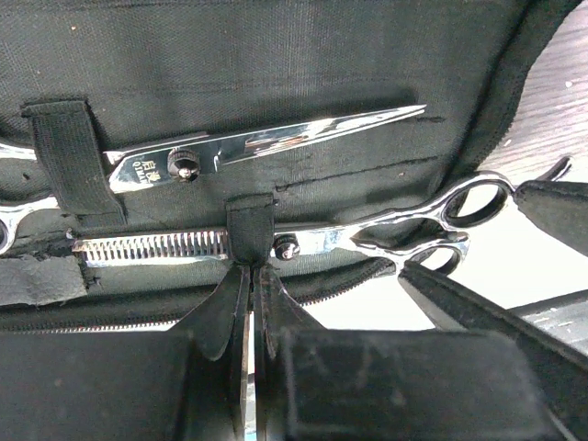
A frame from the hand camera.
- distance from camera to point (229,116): 11 cm
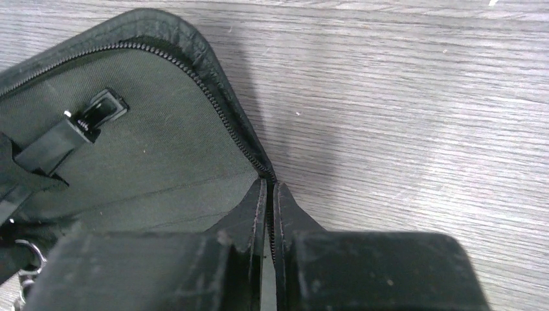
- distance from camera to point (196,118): 15 cm
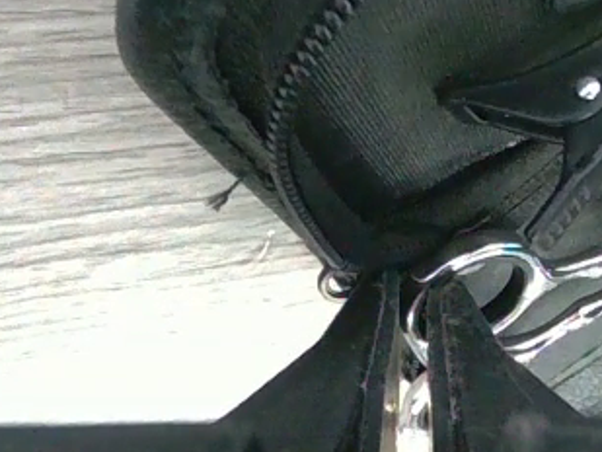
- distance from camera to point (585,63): 12 cm
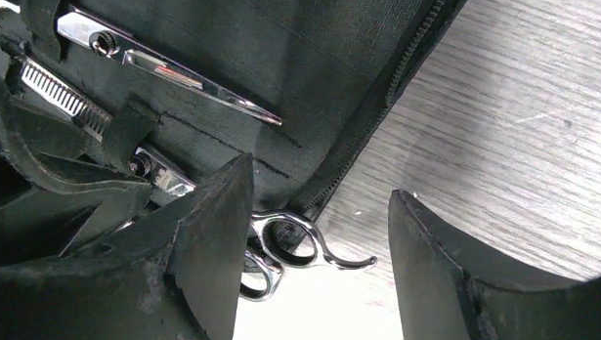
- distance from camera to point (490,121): 13 cm
